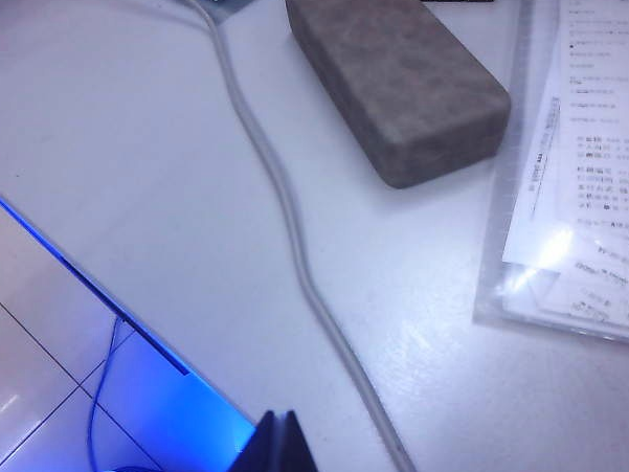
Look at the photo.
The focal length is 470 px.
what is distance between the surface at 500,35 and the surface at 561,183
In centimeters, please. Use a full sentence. The actual distance between the surface at 500,35 and the surface at 561,183 is close to 12.2 centimeters.
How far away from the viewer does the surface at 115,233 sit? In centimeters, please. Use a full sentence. Measured from the camera, the surface at 115,233 is 23.6 centimeters away.
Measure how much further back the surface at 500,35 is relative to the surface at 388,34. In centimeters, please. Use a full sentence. The extra depth of the surface at 500,35 over the surface at 388,34 is 4.1 centimeters.
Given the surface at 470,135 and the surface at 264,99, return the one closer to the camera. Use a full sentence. In this photo, of the surface at 470,135 and the surface at 264,99, the one closer to the camera is the surface at 470,135.
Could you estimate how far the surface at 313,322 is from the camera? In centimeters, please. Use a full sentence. The z-distance from the camera to the surface at 313,322 is 19.6 centimeters.
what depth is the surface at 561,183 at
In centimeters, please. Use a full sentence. The photo places the surface at 561,183 at a depth of 21.2 centimeters.
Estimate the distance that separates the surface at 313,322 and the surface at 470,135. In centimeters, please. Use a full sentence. Between the surface at 313,322 and the surface at 470,135, the distance is 10.8 centimeters.
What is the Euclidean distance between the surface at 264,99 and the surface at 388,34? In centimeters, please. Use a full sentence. Measured in 3D, the distance from the surface at 264,99 to the surface at 388,34 is 8.0 centimeters.
